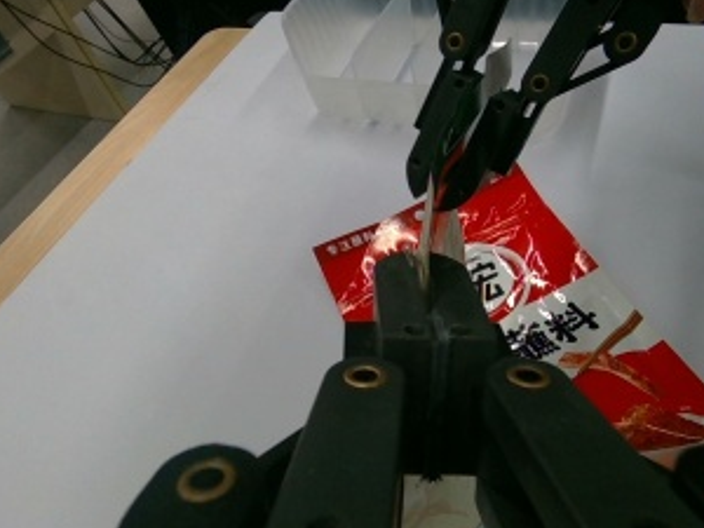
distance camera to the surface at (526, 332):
29.9 cm
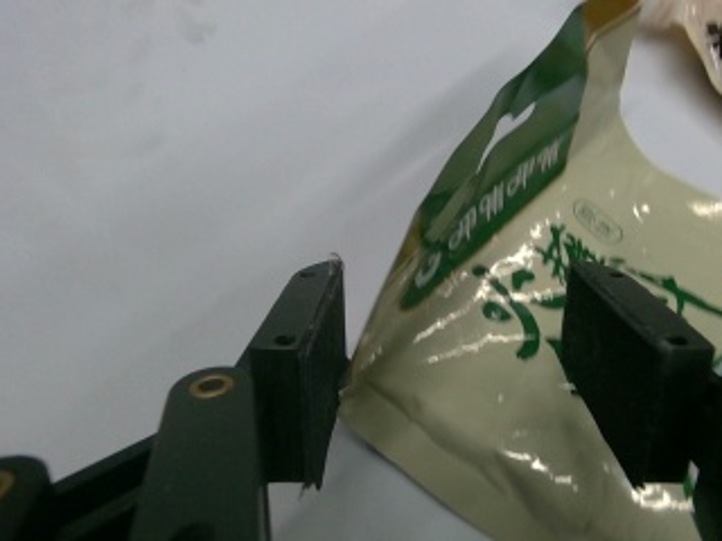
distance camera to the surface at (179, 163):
16.3 cm
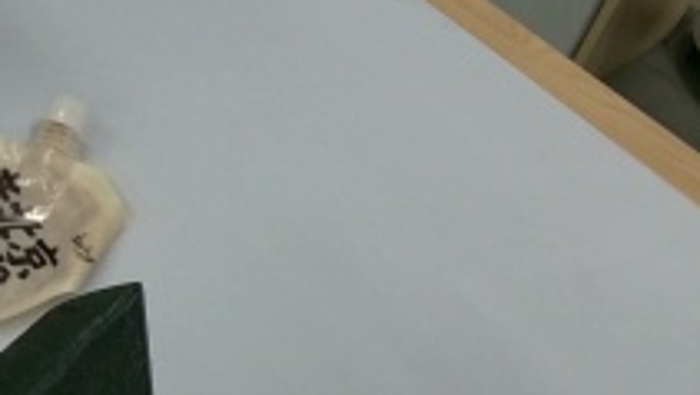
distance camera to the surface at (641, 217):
40.0 cm
